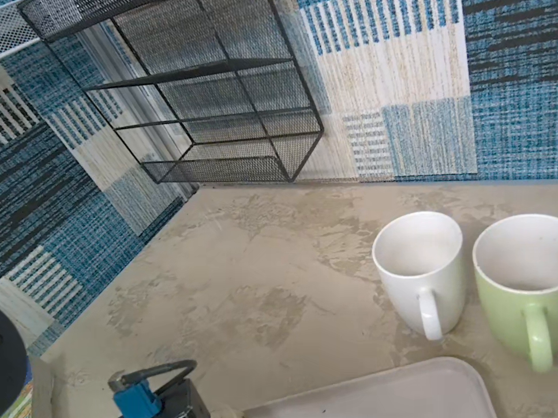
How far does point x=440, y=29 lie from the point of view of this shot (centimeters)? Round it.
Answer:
The camera is 48 centimeters from point x=440, y=29.
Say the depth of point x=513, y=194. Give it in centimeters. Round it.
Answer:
Roughly 47 centimeters.
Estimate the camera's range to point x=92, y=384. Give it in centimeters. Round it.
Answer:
55 centimeters, roughly.
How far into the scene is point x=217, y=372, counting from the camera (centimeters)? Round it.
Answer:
The camera is 47 centimeters from point x=217, y=372.
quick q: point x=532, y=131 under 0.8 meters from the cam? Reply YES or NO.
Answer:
YES.
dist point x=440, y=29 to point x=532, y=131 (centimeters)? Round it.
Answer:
About 17 centimeters, straight-line.
